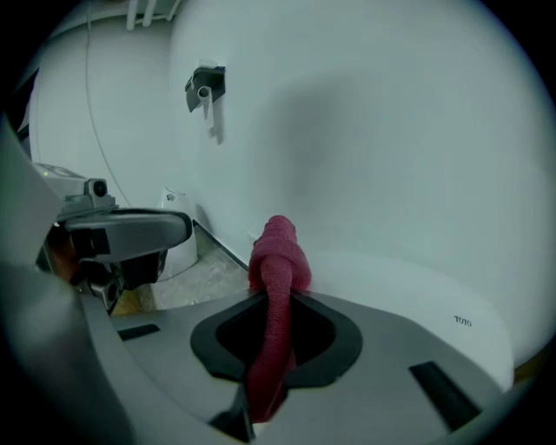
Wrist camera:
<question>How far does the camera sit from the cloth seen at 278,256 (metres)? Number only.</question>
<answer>0.104</answer>
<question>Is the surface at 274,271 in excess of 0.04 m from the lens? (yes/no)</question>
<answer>Yes.</answer>
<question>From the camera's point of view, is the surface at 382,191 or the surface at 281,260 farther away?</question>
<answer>surface at 382,191</answer>
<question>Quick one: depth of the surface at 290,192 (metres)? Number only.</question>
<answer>0.367</answer>
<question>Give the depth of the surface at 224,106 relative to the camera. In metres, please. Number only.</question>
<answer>0.378</answer>
